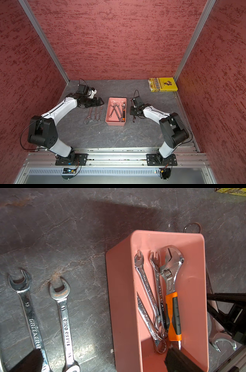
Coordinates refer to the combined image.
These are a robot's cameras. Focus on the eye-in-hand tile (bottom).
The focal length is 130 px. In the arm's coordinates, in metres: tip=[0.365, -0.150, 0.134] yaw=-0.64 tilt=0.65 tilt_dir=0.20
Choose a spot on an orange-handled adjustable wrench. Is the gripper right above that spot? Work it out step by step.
Orange-handled adjustable wrench: at (173, 314)
Spot straight below the gripper: (70, 316)
Gap right in the picture ≈ 0.205 m
Gap up in the picture ≈ -0.016 m
Picture right, in the arm's axes = (cos(yaw), sin(yaw)) = (cos(-0.64), sin(-0.64)) = (0.802, -0.597)
Picture up, in the arm's axes = (-sin(yaw), cos(yaw)) = (0.597, 0.802)
Move = gap right * picture right + gap up * picture up = 0.205 * (0.802, -0.597) + (-0.016) * (0.597, 0.802) = (0.155, -0.135) m
Target = tip + move = (0.365, -0.150) + (0.155, -0.135) = (0.520, -0.285) m
Distance to move = sqrt(0.155^2 + (-0.135)^2) = 0.206 m
Lined up (within 0.02 m)? 0.206 >= 0.02, so no
